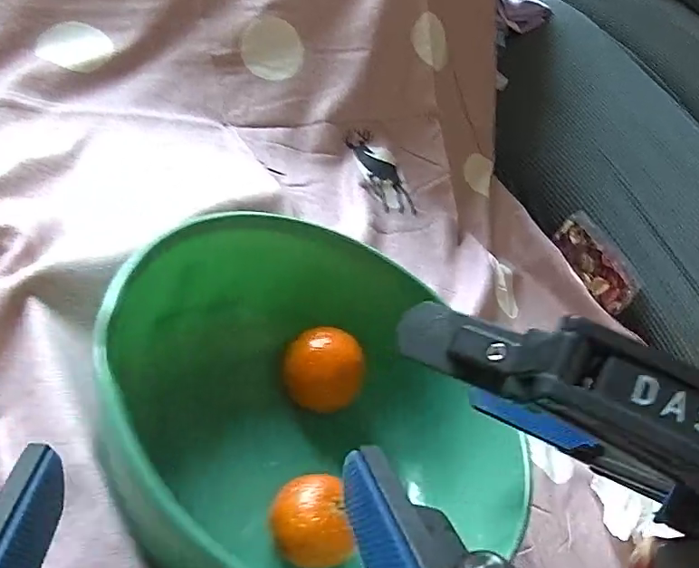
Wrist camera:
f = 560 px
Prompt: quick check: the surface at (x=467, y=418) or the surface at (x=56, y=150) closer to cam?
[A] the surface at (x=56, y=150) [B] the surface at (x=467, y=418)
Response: B

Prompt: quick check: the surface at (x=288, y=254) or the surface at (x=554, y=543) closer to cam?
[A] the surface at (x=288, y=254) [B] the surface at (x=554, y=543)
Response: A

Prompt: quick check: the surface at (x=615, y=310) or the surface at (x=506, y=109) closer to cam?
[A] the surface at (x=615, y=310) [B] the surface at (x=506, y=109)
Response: A

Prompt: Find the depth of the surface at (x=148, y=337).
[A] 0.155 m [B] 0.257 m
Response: B

